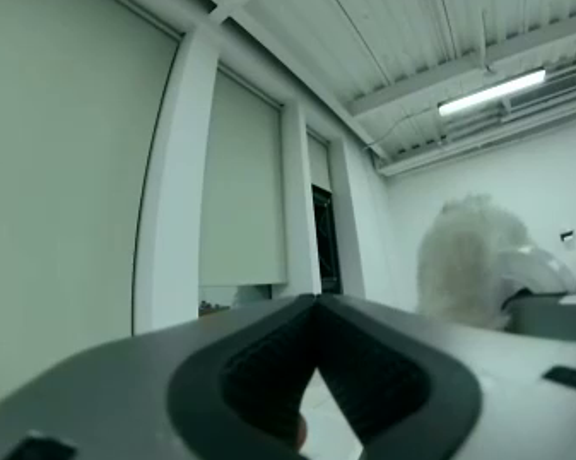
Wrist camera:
Tell me by how much the spot at pixel (238, 247) is farther from the camera than the spot at pixel (506, 235). Use meters.
Roughly 1.38 metres.

Give me the range from the camera to the spot at pixel (276, 199). Use meters.
The depth is 1.87 metres.

Please tell me the depth of the spot at pixel (474, 149) as seen from the camera. Use meters.
Looks like 2.90 metres.

I'd like the distance from the camera to the spot at pixel (364, 127). Use meters.
The depth is 2.73 metres.

From the viewpoint of this shot, is the spot at pixel (233, 187) under 0.8 metres away? Yes or no?
No

What's the distance to the spot at pixel (426, 149) from the camera position? Use meters.
Looks like 3.07 metres.

How far is the spot at pixel (474, 149) from the spot at pixel (238, 247)? Use meters.
It comes to 3.40 metres.

Measure how far the spot at pixel (233, 187) and the spot at pixel (364, 127) are from each other. Use meters.
Best guess: 1.94 metres.

